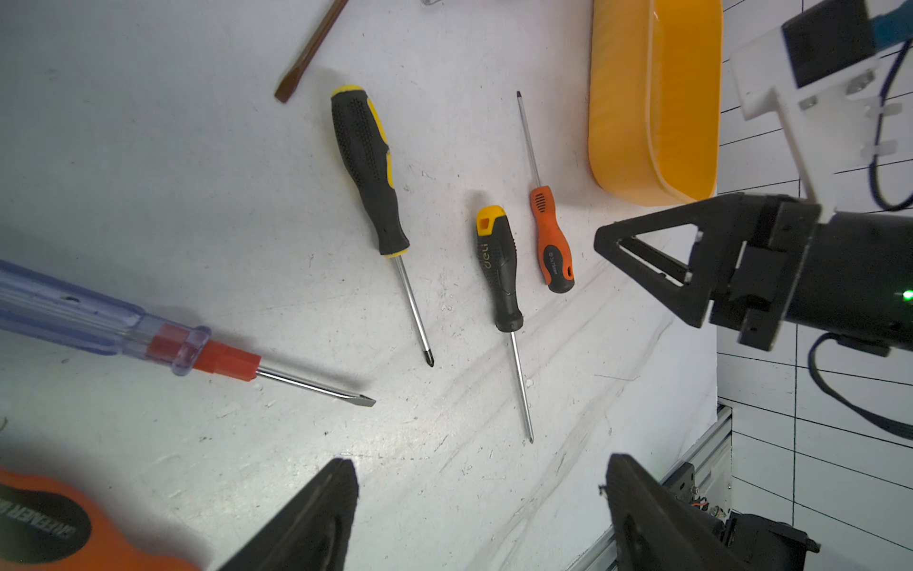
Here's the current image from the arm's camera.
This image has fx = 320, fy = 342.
**Question:** If this photo were flipped left to right, which half would the big orange plastic handle at column 128, row 549 appear in, right or left?
a) right b) left
**Answer:** a

**Question:** Reading the scene right to left like a line of text, which comes first, the yellow cap at column 491, row 218 or the big orange plastic handle at column 128, row 549?
a) the big orange plastic handle b) the yellow cap
**Answer:** b

**Question:** In a depth visualization where nearer surfaces are drawn brighter, which would appear brighter, the yellow cap at column 491, row 218 or the big orange plastic handle at column 128, row 549?
a) the big orange plastic handle b) the yellow cap
**Answer:** a

**Question:** Relative to the gripper in the camera image, which side does the slim orange-and-black screwdriver at column 543, row 207 leave unoccupied, left or right?
a) right b) left
**Answer:** b

**Question:** Suppose one were moved onto the camera's line of sight to the other, both keeping their distances. Which of the yellow cap at column 491, row 218 or the big orange plastic handle at column 128, row 549 would do the blocking?
a) the big orange plastic handle b) the yellow cap
**Answer:** a

